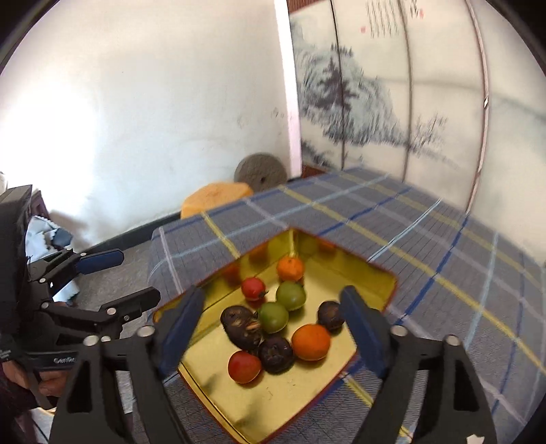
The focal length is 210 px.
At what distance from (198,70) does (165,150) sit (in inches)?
25.69

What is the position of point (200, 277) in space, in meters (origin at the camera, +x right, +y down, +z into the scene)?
(-0.110, 0.069, 0.310)

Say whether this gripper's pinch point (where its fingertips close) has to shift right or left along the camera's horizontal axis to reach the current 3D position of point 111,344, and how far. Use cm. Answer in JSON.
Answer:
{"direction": "left", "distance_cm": 6.9}

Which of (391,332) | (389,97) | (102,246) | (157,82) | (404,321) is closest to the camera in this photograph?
(391,332)

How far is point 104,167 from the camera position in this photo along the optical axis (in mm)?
1130

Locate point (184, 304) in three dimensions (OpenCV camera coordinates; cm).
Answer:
(-4.0, 3.3, 8.7)

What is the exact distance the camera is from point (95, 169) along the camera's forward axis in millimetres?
1097

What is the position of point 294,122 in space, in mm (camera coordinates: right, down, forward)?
(194, -946, 1630)

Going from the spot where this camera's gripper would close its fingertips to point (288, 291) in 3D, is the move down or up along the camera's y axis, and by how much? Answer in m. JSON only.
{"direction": "down", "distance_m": 0.031}

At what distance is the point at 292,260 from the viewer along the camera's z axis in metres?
0.283

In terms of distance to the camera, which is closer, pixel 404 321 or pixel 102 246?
pixel 404 321

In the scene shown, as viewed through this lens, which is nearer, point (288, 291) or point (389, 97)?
point (288, 291)

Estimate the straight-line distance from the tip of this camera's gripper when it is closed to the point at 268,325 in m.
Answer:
0.099

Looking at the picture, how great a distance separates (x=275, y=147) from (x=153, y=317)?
1.754 metres

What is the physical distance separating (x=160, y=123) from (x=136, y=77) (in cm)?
43.6

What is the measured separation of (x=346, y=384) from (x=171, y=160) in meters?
1.630

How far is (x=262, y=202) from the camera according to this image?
19.85 inches

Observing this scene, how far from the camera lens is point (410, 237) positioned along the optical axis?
345 mm

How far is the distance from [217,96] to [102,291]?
164.2cm

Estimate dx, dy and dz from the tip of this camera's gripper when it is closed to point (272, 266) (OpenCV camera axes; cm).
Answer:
(0.0, 1.5, 18.5)

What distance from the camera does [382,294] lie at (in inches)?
9.30

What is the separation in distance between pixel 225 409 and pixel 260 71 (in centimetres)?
187.4

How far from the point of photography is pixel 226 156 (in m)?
1.573

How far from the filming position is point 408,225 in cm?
37.6

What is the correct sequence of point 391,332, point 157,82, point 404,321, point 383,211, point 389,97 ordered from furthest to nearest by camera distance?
point 157,82 → point 389,97 → point 383,211 → point 404,321 → point 391,332

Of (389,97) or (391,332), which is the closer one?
(391,332)

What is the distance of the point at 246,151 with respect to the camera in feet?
5.342
